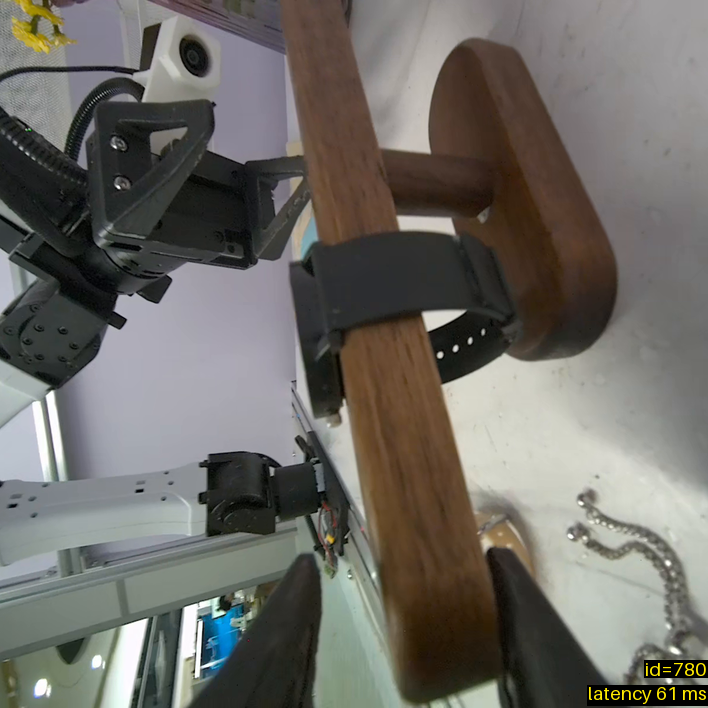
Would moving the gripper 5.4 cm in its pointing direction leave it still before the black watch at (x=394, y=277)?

no

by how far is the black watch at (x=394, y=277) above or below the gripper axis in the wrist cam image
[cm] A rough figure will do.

up: 6 cm

